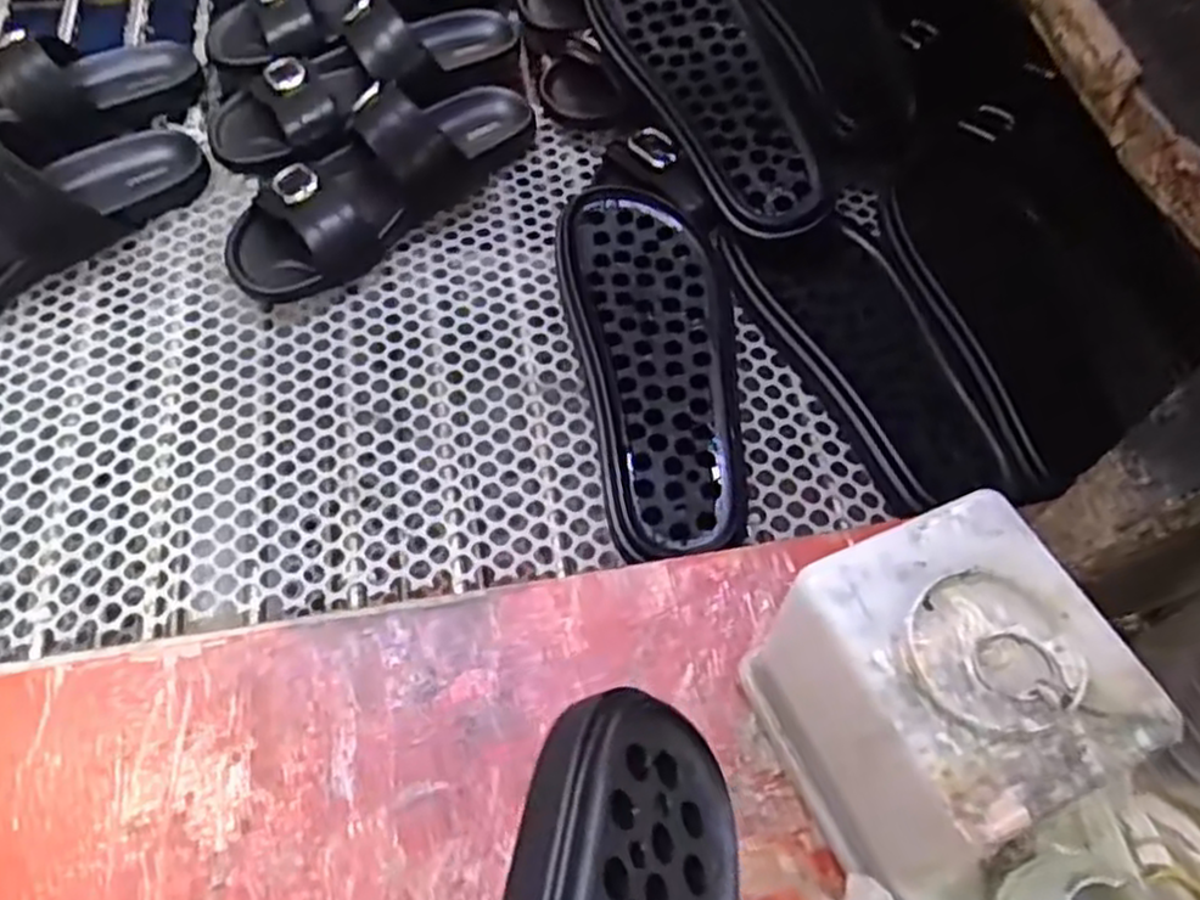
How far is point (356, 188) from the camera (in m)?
0.577
